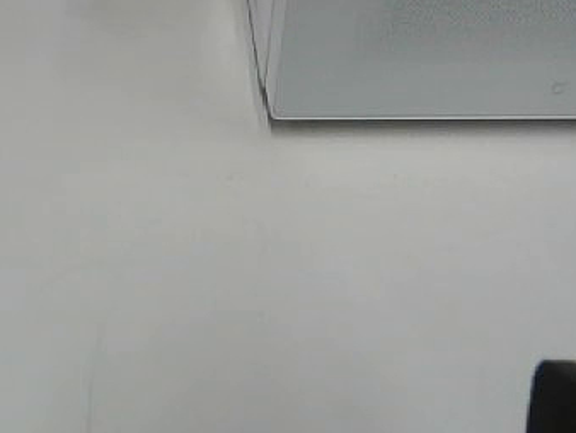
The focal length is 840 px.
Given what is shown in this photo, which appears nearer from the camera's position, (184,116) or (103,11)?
(184,116)

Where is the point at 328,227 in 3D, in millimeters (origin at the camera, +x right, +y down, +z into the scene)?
(23, 6, 488)

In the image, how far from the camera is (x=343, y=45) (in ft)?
1.591

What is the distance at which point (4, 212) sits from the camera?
18.45 inches

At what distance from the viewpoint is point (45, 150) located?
0.505 meters

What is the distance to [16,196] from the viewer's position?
47.8cm

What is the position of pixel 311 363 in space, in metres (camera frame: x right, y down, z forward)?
(0.011, 0.073, 0.424)

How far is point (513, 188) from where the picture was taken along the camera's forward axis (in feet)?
1.718

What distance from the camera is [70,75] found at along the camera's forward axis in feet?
1.823

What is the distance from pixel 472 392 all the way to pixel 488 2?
0.211 meters

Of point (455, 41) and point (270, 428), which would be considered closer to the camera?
point (270, 428)

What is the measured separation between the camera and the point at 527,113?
547mm

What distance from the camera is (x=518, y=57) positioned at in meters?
0.512

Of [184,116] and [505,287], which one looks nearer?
[505,287]

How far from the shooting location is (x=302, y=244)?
1.565 feet

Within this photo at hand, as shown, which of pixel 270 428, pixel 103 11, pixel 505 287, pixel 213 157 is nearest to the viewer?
pixel 270 428

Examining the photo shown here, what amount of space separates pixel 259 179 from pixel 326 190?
40 mm

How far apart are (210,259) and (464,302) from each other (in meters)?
0.136

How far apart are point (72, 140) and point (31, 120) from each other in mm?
33

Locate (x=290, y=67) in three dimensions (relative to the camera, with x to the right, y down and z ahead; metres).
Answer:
(0.001, -0.087, 0.493)

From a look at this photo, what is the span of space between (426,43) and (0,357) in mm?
292

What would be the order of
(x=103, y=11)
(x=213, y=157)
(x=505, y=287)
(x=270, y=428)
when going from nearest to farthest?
1. (x=270, y=428)
2. (x=505, y=287)
3. (x=213, y=157)
4. (x=103, y=11)

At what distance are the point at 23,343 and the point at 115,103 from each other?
19.1 cm
